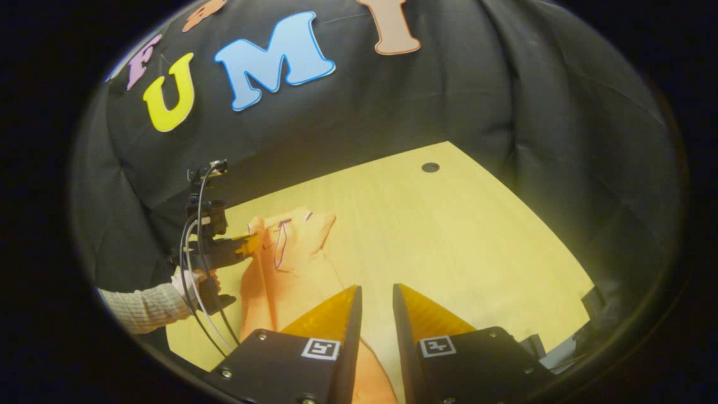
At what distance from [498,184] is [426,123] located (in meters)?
0.371

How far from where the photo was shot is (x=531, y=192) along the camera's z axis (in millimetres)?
513

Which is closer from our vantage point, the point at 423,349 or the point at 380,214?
the point at 423,349

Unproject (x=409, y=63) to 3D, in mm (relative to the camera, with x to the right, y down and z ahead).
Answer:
(152, -507, 497)

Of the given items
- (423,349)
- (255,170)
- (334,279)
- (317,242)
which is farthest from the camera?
(255,170)

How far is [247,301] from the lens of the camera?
33.1cm

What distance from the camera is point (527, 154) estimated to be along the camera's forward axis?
495 millimetres

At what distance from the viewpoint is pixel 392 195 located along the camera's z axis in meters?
0.532

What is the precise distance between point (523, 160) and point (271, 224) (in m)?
0.858

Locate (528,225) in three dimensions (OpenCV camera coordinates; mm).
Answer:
(342, 57, 305)

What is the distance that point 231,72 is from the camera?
421 mm

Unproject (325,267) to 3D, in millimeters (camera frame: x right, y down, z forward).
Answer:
(-67, 146, 381)

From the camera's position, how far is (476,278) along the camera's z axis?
272 millimetres

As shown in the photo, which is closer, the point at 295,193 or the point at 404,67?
the point at 404,67

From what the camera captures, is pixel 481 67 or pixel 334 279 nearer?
pixel 334 279

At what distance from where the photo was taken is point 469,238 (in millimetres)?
342

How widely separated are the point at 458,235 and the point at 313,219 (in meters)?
0.351

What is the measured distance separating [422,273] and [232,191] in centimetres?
74.7

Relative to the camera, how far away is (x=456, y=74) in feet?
1.632

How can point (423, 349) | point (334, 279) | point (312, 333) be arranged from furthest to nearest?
1. point (334, 279)
2. point (312, 333)
3. point (423, 349)

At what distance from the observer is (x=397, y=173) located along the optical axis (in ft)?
2.024

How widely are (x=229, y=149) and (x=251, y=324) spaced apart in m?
0.617

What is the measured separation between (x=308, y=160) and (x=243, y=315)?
22.66 inches
